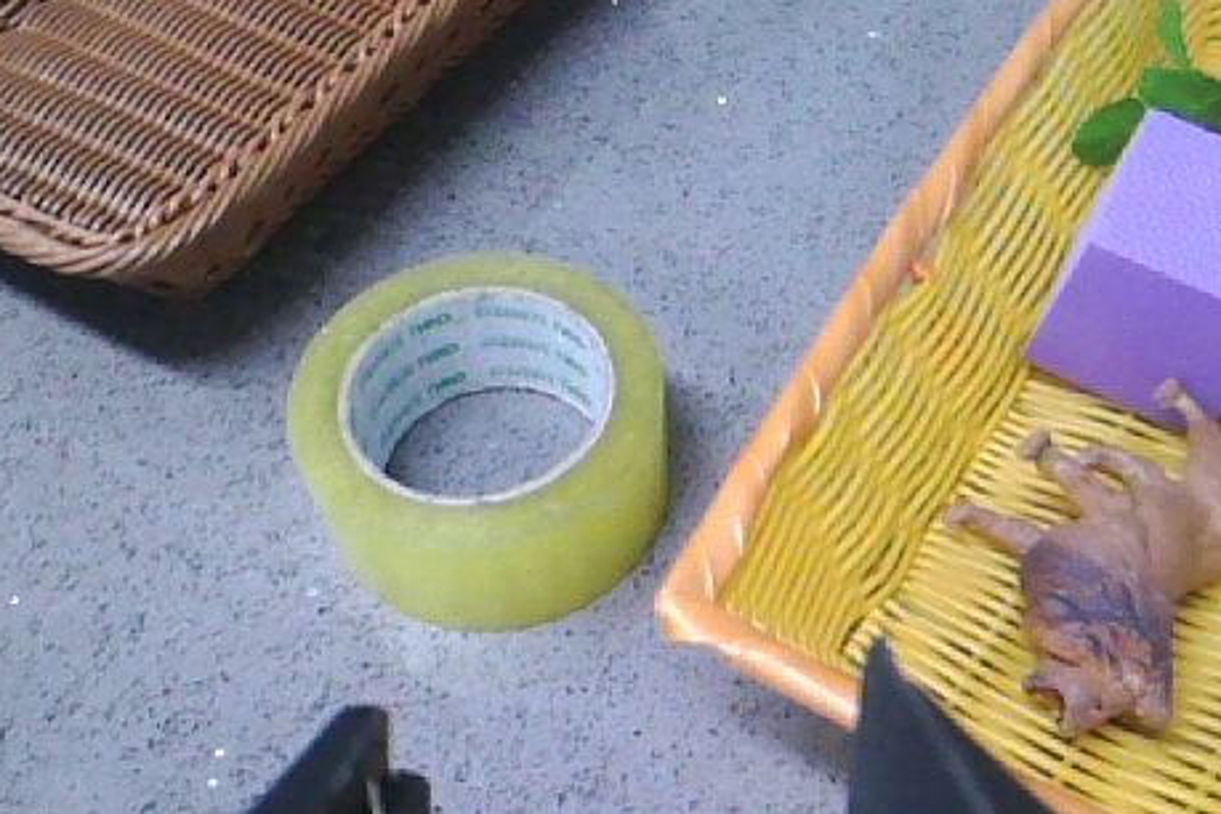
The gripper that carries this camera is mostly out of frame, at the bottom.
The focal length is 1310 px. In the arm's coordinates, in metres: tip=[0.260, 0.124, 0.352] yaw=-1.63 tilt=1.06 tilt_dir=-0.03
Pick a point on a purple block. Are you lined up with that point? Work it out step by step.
Purple block: at (1193, 264)
Going straight down, the gripper lands: below the image
Error right in the image: about 0.150 m
Error up in the image: about 0.219 m
Image right, in the arm's axes = (cos(yaw), sin(yaw)) = (cos(-1.63), sin(-1.63)) = (-0.059, -0.998)
Image up, in the arm's axes = (-sin(yaw), cos(yaw)) = (0.998, -0.059)
Move = error right * image right + error up * image up = 0.150 * (-0.059, -0.998) + 0.219 * (0.998, -0.059) = (0.210, -0.163) m
New position = tip + move = (0.260, 0.124) + (0.210, -0.163) = (0.470, -0.039) m
Length of the move = sqrt(0.210^2 + (-0.163)^2) = 0.266 m
Lined up (within 0.02 m)? 0.266 >= 0.02, so no
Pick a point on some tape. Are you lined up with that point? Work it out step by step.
Tape: at (472, 323)
Going straight down, the gripper lands: below the image
Error right in the image: about -0.058 m
Error up in the image: about 0.248 m
Image right, in the arm's axes = (cos(yaw), sin(yaw)) = (cos(-1.63), sin(-1.63)) = (-0.059, -0.998)
Image up, in the arm's axes = (-sin(yaw), cos(yaw)) = (0.998, -0.059)
Move = error right * image right + error up * image up = -0.058 * (-0.059, -0.998) + 0.248 * (0.998, -0.059) = (0.251, 0.043) m
New position = tip + move = (0.260, 0.124) + (0.251, 0.043) = (0.511, 0.167) m
Length of the move = sqrt(0.251^2 + 0.043^2) = 0.255 m
Lined up (within 0.02 m)? 0.255 >= 0.02, so no
